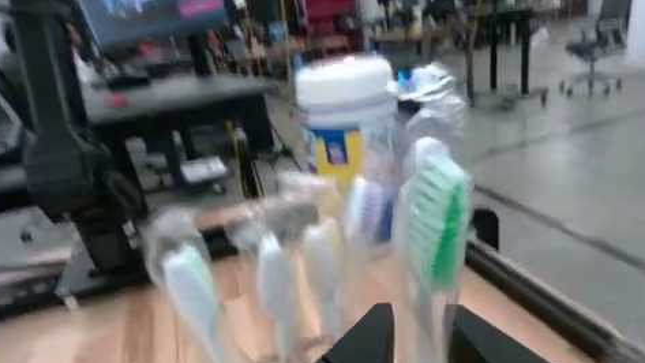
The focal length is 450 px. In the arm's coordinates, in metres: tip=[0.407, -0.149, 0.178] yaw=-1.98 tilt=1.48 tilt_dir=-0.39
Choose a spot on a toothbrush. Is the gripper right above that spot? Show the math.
Toothbrush: pixel (190, 285)
Where the gripper would land: below the image
Gap right in the image: about -0.079 m
Gap up in the image: about 0.044 m
Image right, in the arm's axes = (cos(yaw), sin(yaw)) = (cos(-1.98), sin(-1.98)) = (-0.398, -0.917)
Image up, in the arm's axes = (-sin(yaw), cos(yaw)) = (0.917, -0.398)
Move = gap right * image right + gap up * image up = -0.079 * (-0.398, -0.917) + 0.044 * (0.917, -0.398) = (0.072, 0.055) m
Goal = tip + move = (0.407, -0.149) + (0.072, 0.055) = (0.479, -0.094) m
Length of the move = sqrt(0.072^2 + 0.055^2) = 0.091 m
Lined up (within 0.02 m)? 0.091 >= 0.02, so no
